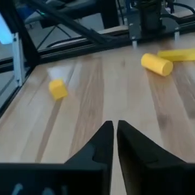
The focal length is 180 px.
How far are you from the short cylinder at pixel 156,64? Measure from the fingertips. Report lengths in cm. Around 27.2 centimeters.
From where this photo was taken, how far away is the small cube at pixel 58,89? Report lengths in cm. Around 37.4 centimeters.
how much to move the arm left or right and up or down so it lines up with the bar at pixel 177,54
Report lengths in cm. 15.4 centimeters right / 1.4 centimeters up.
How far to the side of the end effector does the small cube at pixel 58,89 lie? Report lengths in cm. 9.5 centimeters left.
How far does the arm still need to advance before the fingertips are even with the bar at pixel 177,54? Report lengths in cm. Around 27.8 centimeters.
